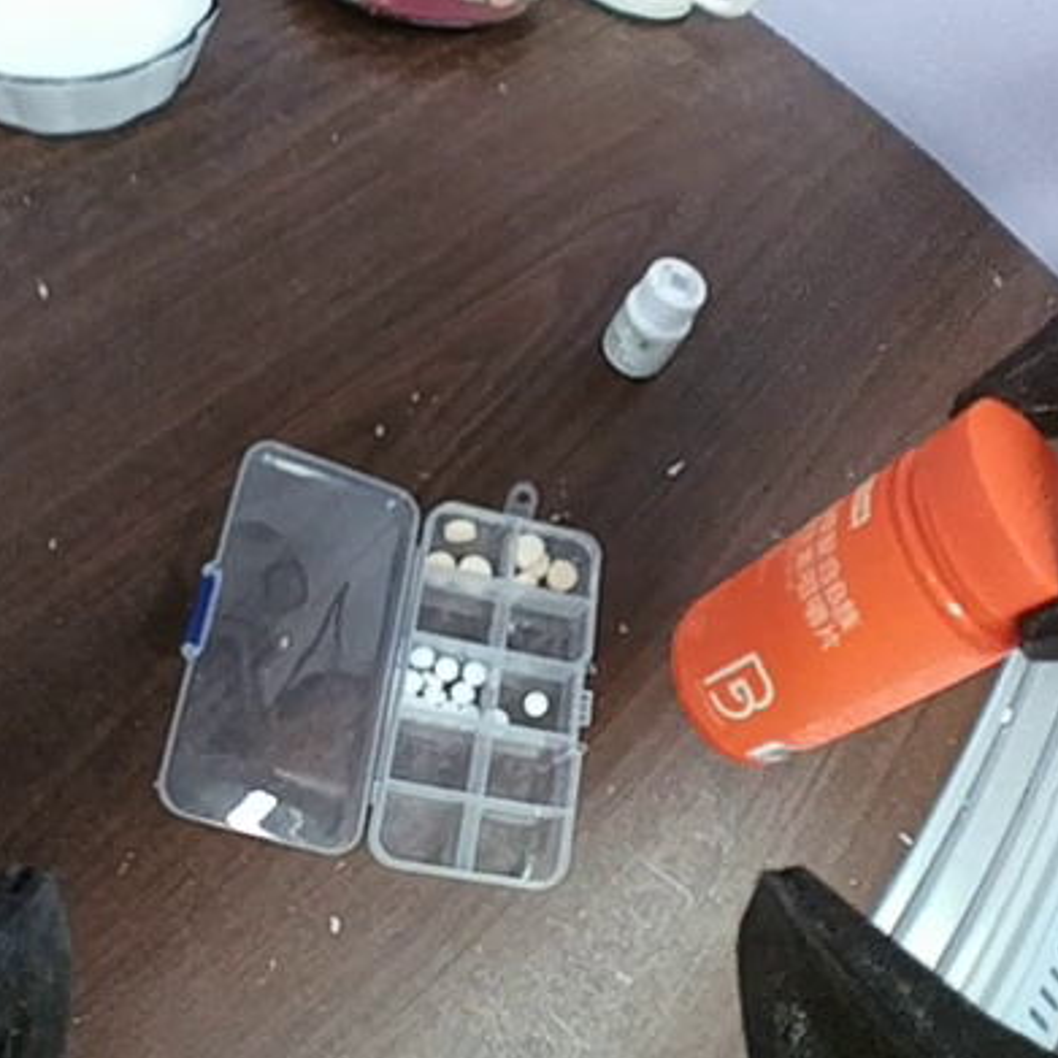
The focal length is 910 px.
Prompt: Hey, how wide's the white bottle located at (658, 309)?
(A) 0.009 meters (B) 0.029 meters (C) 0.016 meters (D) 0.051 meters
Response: B

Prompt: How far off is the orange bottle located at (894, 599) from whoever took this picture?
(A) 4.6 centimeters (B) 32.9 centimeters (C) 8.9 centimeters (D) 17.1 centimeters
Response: D

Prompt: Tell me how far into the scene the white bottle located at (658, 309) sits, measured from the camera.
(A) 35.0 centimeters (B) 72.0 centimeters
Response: A

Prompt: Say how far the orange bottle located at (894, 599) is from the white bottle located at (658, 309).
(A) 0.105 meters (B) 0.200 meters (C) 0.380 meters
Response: B

